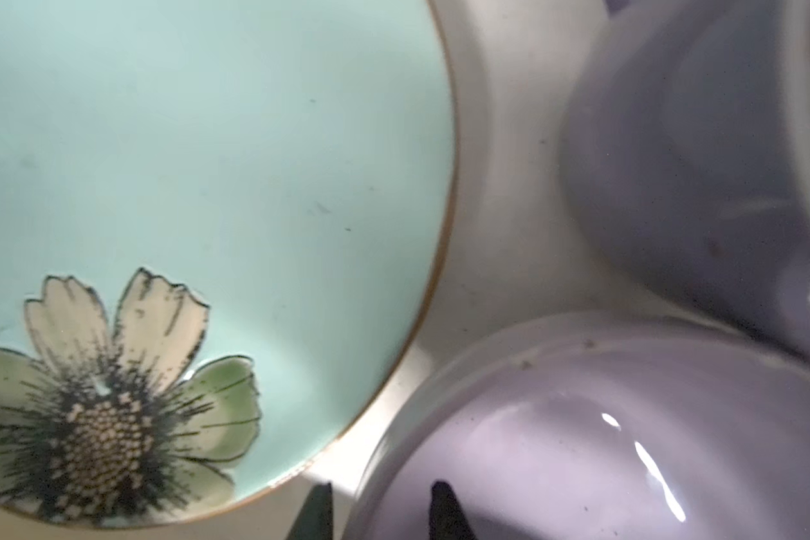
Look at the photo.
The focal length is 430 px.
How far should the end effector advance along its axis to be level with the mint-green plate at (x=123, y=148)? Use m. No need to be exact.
I'd say 0.07 m.
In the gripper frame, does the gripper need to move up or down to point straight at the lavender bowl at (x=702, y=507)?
Go down.
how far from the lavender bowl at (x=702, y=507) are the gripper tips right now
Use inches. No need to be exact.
Estimated at 4 in.
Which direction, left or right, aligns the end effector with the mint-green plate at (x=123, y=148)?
Confirmed: left.
